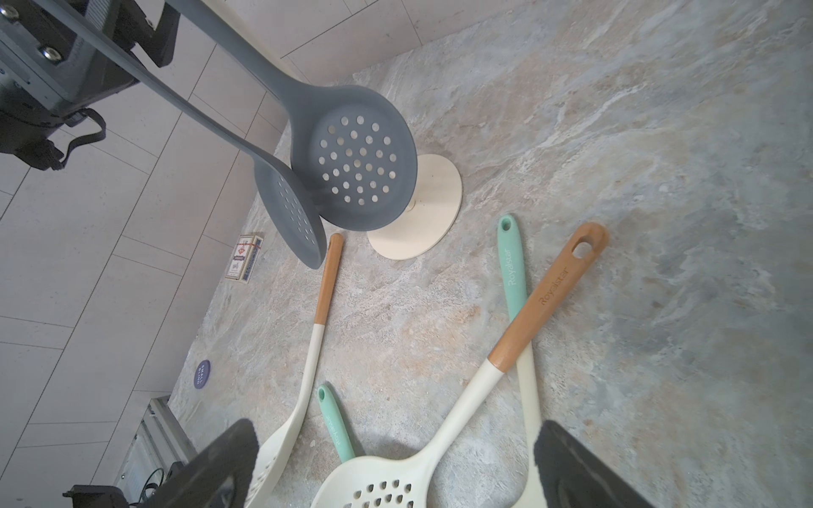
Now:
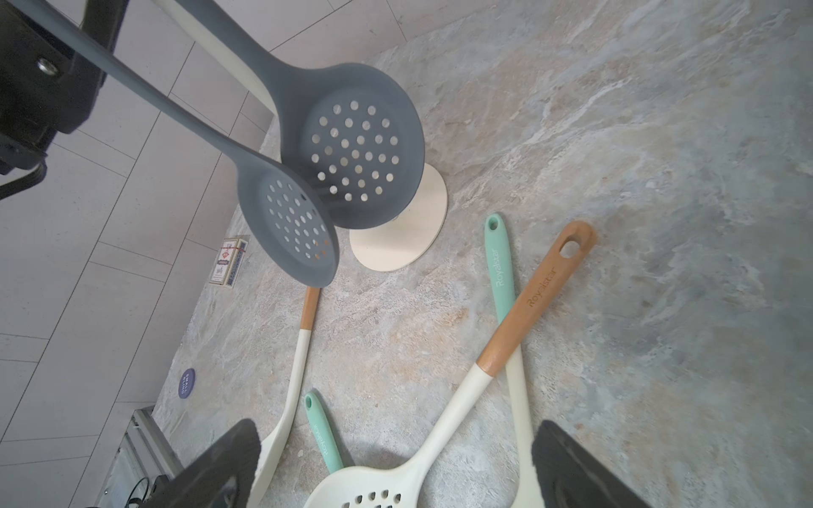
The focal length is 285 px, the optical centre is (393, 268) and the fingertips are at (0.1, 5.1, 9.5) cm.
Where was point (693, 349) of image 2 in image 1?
[703, 349]
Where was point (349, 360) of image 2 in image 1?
[362, 355]
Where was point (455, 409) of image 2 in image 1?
[465, 404]
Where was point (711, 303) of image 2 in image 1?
[721, 305]
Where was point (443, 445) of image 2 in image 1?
[454, 439]
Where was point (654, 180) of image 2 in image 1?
[667, 184]
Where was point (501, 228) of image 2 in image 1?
[513, 229]
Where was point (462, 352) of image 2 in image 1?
[473, 349]
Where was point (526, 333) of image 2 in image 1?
[537, 331]
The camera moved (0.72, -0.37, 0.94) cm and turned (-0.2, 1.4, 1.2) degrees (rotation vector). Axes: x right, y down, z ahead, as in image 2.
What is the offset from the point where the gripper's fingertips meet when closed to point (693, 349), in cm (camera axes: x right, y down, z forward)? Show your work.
Same point in image 1: (703, 349)
Lens distortion: small
Without the rotation = (703, 349) rotated by (0.2, -1.4, -1.2) degrees = (689, 340)
Disparity in y = 340 - 349 = -9 px, too small to triangulate
Depth by eye ≈ 18.6 cm
Right of the camera ≈ 19.6 cm
Down from the camera ≈ 4.9 cm
Offset = (right, down, depth) - fingertips = (19.6, 4.9, 18.6) - (0.1, 5.1, 9.5) = (19.5, -0.2, 9.1) cm
Between the fingers? no
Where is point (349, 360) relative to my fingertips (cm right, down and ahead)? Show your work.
Same point in image 1: (362, 355)
Lens distortion: small
Without the rotation = (362, 355) rotated by (0.2, -1.4, -1.2) degrees = (357, 355)
Disparity in x = 357 - 349 = 8 px, too small to triangulate
Depth by eye ≈ 33.9 cm
Right of the camera ≈ -5.3 cm
Down from the camera ≈ 10.2 cm
Offset = (right, down, depth) - fingertips = (-5.3, 10.2, 33.9) - (0.1, 5.1, 9.5) = (-5.4, 5.1, 24.4) cm
Between the fingers? no
